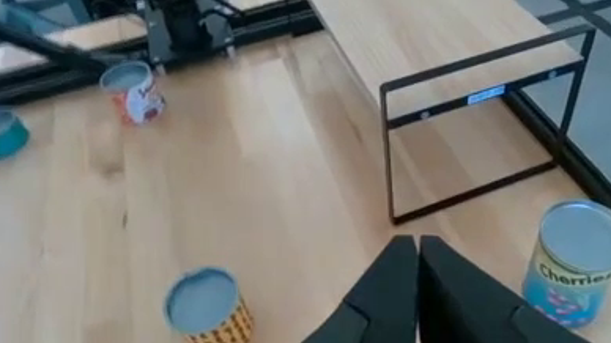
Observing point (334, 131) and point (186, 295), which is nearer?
point (186, 295)

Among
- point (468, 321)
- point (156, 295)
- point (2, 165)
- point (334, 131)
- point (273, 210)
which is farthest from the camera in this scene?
point (2, 165)

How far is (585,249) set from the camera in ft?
1.206

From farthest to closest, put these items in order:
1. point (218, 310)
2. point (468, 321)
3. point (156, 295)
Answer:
point (156, 295)
point (218, 310)
point (468, 321)

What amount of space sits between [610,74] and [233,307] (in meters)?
1.988

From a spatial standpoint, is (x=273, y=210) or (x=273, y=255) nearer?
(x=273, y=255)

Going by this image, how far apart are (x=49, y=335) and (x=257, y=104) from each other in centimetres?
36.2

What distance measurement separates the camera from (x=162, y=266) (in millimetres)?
546

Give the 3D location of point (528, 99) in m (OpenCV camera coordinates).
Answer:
(0.275, -0.089, 0.595)

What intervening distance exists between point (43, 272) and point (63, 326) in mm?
78

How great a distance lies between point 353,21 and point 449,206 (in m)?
0.224

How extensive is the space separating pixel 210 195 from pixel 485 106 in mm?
358

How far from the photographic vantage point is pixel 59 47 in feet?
2.464

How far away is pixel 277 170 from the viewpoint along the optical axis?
24.08 inches

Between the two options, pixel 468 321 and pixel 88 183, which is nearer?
pixel 468 321

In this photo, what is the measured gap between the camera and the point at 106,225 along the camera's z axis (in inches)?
23.57

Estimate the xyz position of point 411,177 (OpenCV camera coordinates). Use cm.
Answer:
(12.2, 0.6, 56.7)

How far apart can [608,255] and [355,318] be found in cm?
37.3

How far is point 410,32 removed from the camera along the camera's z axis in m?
0.508

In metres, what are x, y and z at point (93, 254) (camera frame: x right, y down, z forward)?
(-0.225, 0.089, 0.574)

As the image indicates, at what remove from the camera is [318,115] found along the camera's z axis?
0.666 metres

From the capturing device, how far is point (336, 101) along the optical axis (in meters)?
0.680

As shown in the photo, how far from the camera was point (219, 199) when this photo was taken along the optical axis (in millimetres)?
597
